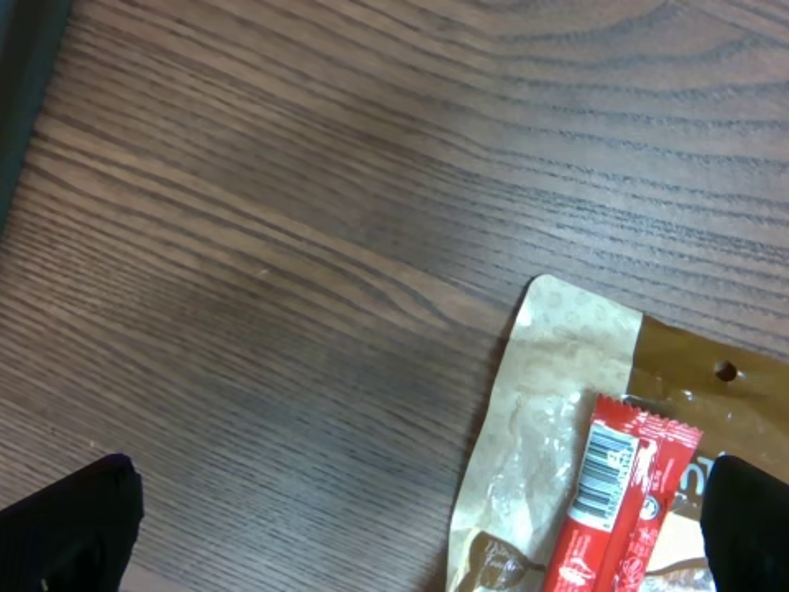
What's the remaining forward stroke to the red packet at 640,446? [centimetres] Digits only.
6.2
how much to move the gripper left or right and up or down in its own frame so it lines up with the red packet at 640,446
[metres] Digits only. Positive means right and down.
[+0.073, +0.046]
